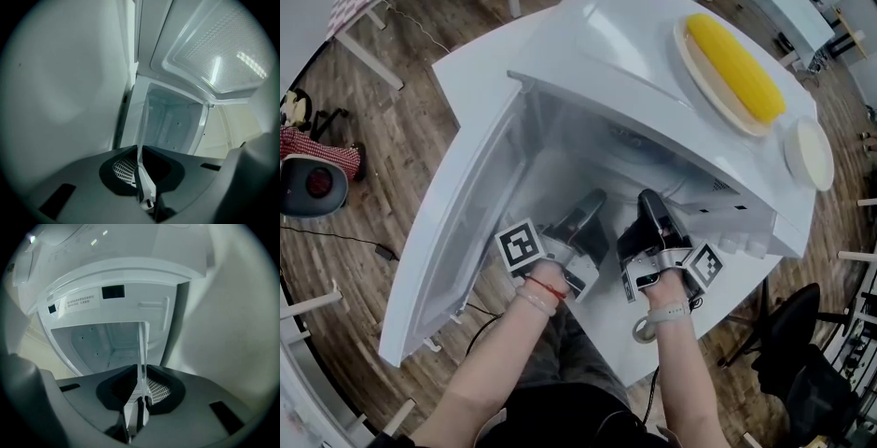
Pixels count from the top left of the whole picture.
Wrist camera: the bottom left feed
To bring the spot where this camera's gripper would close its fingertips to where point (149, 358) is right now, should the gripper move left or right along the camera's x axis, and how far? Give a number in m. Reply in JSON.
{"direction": "right", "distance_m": 0.022}

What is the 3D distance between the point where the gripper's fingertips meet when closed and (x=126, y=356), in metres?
0.305

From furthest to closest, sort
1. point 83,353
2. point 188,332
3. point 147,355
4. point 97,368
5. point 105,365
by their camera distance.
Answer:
point 105,365, point 97,368, point 83,353, point 147,355, point 188,332

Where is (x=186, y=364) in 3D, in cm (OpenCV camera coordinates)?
(6.4, 4.2, 7.6)

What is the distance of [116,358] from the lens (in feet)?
1.223

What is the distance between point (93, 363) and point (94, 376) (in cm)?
21.0

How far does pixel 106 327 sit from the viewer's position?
1.106ft

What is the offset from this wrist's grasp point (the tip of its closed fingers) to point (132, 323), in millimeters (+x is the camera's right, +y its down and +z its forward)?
(-34, -108, 231)

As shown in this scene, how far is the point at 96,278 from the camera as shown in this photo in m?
0.044

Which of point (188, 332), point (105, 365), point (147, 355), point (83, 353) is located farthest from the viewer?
point (105, 365)

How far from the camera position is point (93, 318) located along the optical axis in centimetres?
6.5

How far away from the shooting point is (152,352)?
10.0cm

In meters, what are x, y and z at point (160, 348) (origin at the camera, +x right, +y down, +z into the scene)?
(0.030, 0.022, 0.098)

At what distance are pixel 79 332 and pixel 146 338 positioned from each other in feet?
0.720

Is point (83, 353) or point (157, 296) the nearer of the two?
point (157, 296)

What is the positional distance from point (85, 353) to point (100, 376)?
0.604ft

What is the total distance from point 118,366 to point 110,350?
0.116 metres

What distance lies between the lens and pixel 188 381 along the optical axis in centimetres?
5.2

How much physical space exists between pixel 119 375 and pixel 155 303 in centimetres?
9.1

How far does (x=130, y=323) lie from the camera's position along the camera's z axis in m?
0.337

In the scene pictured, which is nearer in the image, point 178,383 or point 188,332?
point 178,383

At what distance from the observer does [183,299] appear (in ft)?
0.238

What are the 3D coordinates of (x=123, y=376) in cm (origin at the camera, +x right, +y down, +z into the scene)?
(-2.1, 5.0, 7.0)

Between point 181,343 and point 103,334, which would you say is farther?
point 103,334

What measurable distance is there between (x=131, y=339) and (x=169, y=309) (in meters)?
0.339

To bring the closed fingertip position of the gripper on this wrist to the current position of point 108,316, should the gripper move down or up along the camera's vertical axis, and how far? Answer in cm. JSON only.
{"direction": "up", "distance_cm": 7.3}

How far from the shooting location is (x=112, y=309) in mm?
62
